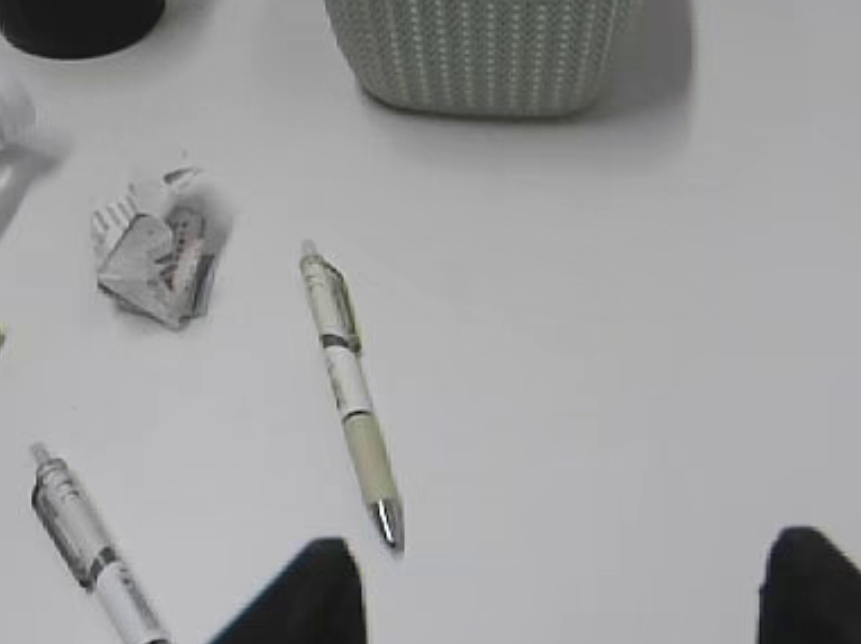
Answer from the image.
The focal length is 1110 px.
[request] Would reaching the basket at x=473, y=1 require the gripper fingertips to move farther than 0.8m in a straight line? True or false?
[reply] False
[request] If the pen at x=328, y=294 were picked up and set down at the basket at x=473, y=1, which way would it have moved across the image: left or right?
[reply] Right
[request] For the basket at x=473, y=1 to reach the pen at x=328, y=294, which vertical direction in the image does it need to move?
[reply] Down
